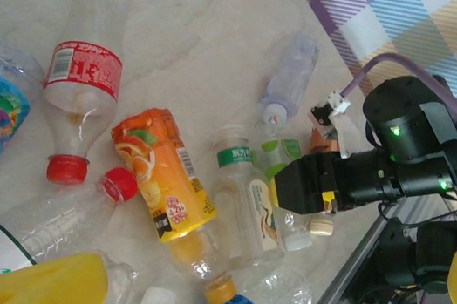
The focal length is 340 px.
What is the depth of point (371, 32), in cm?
73.3
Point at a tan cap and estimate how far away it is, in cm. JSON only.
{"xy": [320, 225], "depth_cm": 47.4}
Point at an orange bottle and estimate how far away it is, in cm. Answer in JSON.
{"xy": [146, 139], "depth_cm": 32.4}
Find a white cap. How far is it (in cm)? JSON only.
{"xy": [158, 299], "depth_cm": 30.8}
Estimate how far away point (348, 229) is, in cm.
53.9
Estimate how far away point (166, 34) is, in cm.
45.3
